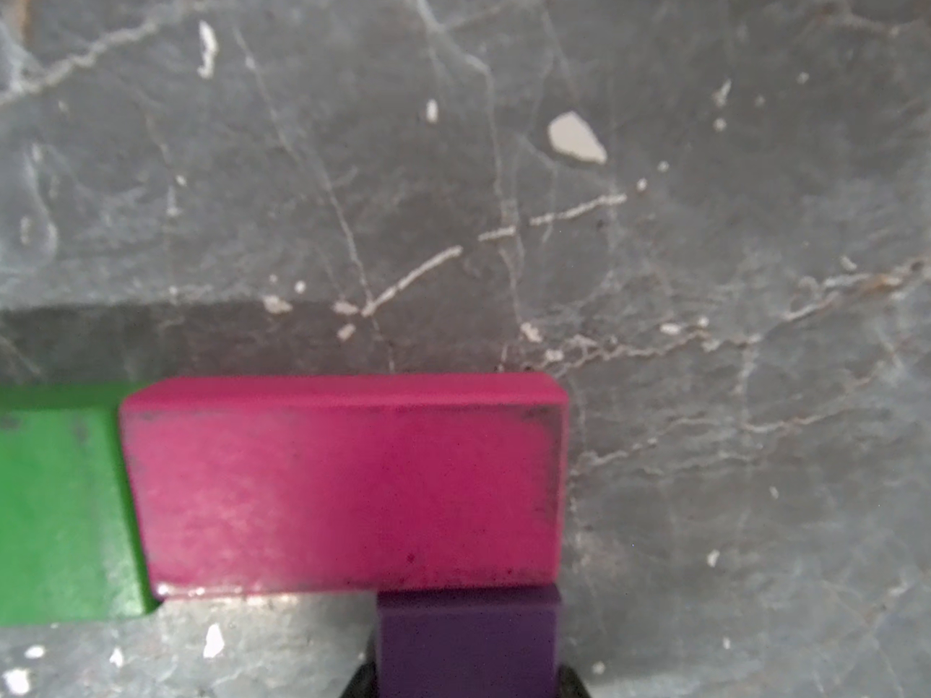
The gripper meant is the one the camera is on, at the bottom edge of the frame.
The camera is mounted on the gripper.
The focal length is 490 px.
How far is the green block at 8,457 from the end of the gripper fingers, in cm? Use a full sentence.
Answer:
The green block at 8,457 is located 8.2 cm from the end effector's fingertips.
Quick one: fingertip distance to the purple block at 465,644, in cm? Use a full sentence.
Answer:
The gap between the jaw tips and the purple block at 465,644 is about 2.5 cm.
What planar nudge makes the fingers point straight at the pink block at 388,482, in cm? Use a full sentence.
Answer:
The horizontal and vertical correction to target the pink block at 388,482 is 1.2 cm left and 4.9 cm up.
